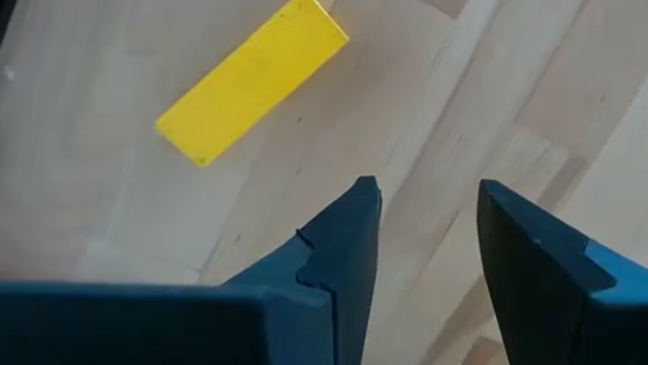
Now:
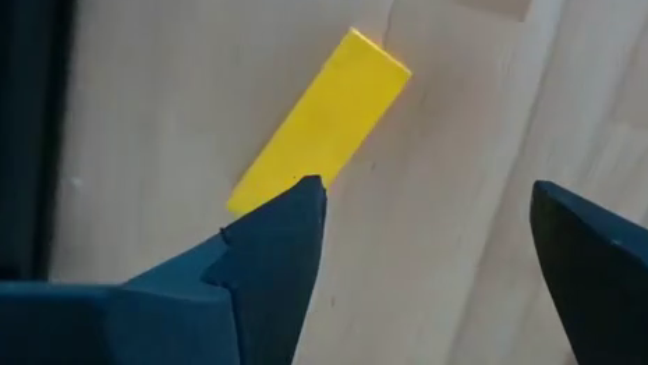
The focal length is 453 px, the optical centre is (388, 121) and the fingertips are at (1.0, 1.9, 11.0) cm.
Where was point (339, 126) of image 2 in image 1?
[273, 73]
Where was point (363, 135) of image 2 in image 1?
[293, 86]
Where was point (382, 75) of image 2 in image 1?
[322, 36]
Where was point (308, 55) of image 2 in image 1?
[259, 4]
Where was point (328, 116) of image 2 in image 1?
[265, 62]
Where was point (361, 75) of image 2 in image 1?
[304, 32]
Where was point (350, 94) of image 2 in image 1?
[290, 46]
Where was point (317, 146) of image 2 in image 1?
[249, 88]
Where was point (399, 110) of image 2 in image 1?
[332, 72]
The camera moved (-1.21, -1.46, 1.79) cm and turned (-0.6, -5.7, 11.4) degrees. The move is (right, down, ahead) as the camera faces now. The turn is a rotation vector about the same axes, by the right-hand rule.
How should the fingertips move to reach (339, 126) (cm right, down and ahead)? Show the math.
Match in image 1: (273, 73)
Lens distortion: small
Corrected for the turn = (273, 73) rotated by (0.6, 5.7, -11.4) degrees = (312, 88)
Disparity in y = 88 − 126 = -38 px
Pixels from centre = 88 − 121 = -33 px
Depth = (focal length × move down − pixels from centre × move ahead) / disparity = (453 × (-1.46) − (-33) × 1.79) / (-38) = (-661.38 − (-59.07)) / (-38) = -602.31 / (-38) = 15.9 cm
Right of the camera = (x − centre x) × depth / focal length = (339 − 388) × 15.9 / 453 = -1.7 cm
Down from the camera = (y − centre y) × depth / focal length = (126 − 121) × 15.9 / 453 = 0.2 cm
Offset = (right, down, depth) − fingertips = (-1.7, 0.2, 15.9) − (1.0, 1.9, 11.0) = (-2.7, -1.7, 4.9) cm
Is that point where the fingertips would close? no
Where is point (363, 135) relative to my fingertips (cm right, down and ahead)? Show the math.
Match in image 1: (293, 86)
Lens distortion: small
Corrected for the turn = (293, 86) rotated by (0.6, 5.7, -11.4) degrees = (334, 97)
Disparity in y = 97 − 135 = -38 px
Pixels from centre = 97 − 121 = -24 px
Depth = (focal length × move down − pixels from centre × move ahead) / disparity = (453 × (-1.46) − (-24) × 1.79) / (-38) = (-661.38 − (-42.96)) / (-38) = -618.42 / (-38) = 16.3 cm
Right of the camera = (x − centre x) × depth / focal length = (363 − 388) × 16.3 / 453 = -0.9 cm
Down from the camera = (y − centre y) × depth / focal length = (135 − 121) × 16.3 / 453 = 0.5 cm
Offset = (right, down, depth) − fingertips = (-0.9, 0.5, 16.3) − (1.0, 1.9, 11.0) = (-1.9, -1.4, 5.3) cm
Is that point where the fingertips would close? no
